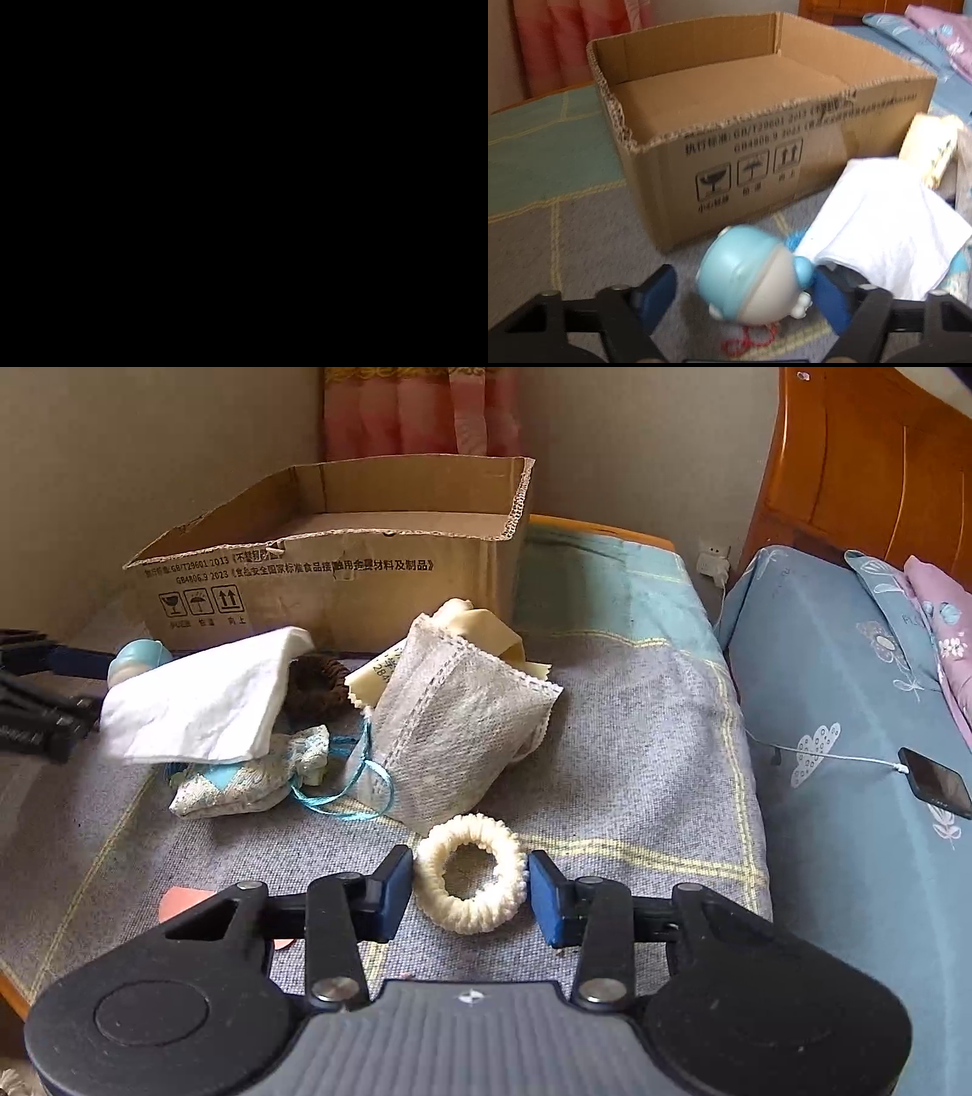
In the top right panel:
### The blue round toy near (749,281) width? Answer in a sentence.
A grasp on the blue round toy near (749,281) requires a jaw opening of about 5.0 cm.

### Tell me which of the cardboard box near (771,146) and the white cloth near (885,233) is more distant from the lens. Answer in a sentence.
In terms of distance to the camera, between the cardboard box near (771,146) and the white cloth near (885,233) the larger belongs to the cardboard box.

